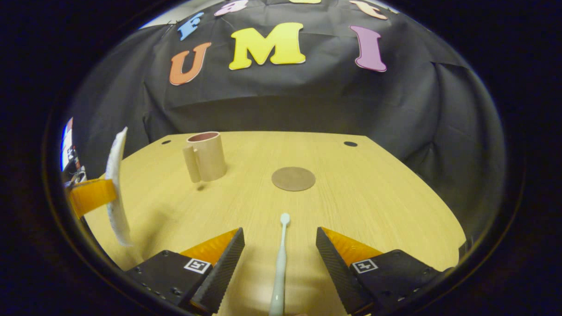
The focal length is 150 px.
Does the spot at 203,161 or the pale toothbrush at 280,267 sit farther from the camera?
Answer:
The spot at 203,161 is further.
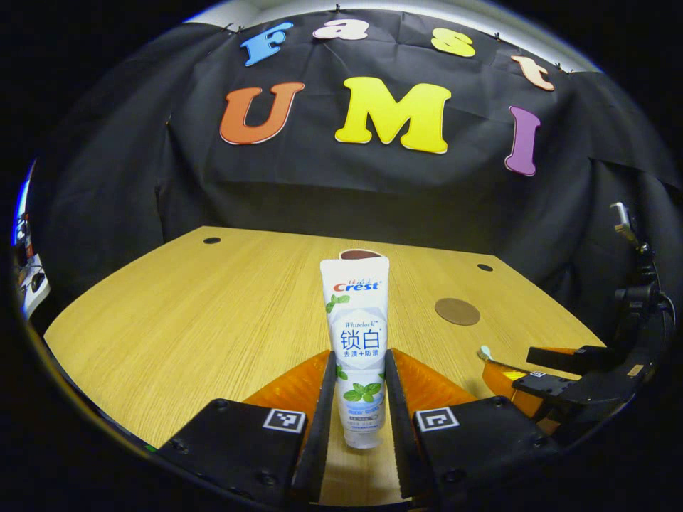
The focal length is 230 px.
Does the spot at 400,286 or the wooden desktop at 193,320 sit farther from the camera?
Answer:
The spot at 400,286 is further.
